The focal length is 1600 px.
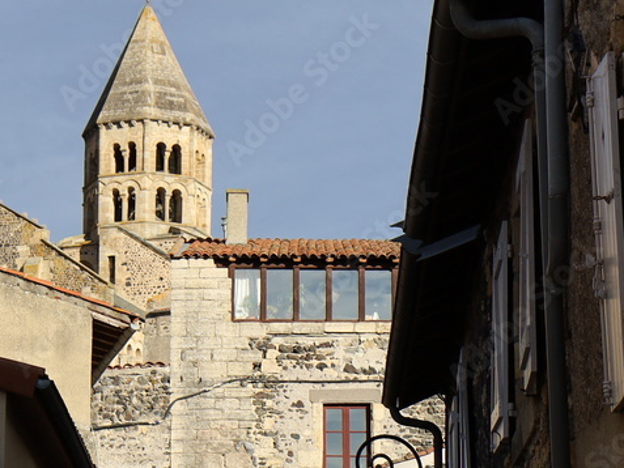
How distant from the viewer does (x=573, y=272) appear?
6.31 meters

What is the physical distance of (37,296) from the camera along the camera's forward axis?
1602cm

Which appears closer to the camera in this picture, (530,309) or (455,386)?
(530,309)

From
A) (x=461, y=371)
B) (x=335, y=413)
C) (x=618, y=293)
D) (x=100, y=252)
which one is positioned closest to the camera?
(x=618, y=293)

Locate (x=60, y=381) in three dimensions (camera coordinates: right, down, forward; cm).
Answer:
(-257, 151, 1620)

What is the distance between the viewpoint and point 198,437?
30588mm

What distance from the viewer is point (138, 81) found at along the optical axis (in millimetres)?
71667

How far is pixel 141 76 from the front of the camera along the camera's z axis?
71.6 m

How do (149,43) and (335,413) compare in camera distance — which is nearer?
(335,413)

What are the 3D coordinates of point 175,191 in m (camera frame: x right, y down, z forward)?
(-6.17, -1.93, 72.26)

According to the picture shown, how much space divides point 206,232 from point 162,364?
41.0 meters

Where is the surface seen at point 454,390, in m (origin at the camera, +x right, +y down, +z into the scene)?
(1.10, 1.21, 12.38)

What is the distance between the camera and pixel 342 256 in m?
29.4

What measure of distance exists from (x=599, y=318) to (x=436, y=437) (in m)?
7.48

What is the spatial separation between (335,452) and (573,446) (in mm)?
24213

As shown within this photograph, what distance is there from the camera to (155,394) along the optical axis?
31.5 m

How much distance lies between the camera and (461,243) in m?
9.15

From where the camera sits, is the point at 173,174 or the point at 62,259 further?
the point at 173,174

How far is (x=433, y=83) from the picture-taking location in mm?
6925

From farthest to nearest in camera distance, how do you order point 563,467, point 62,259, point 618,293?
1. point 62,259
2. point 563,467
3. point 618,293

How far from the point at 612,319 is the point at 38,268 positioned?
35832 millimetres

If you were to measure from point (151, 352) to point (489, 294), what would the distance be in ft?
105

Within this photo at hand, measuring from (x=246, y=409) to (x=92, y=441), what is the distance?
417 cm
